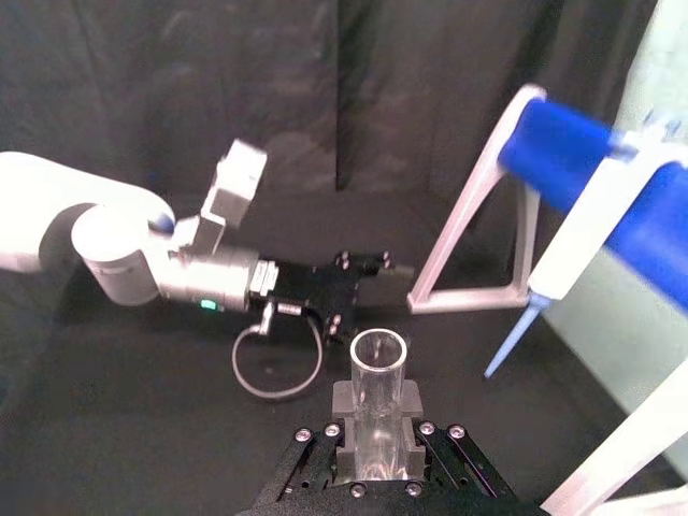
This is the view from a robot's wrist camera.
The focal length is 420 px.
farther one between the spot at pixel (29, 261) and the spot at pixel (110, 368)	the spot at pixel (110, 368)
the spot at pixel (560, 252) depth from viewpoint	11.9 inches
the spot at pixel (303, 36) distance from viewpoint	25.3 inches
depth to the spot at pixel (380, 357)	5.6 inches
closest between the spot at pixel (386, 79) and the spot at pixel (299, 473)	the spot at pixel (299, 473)
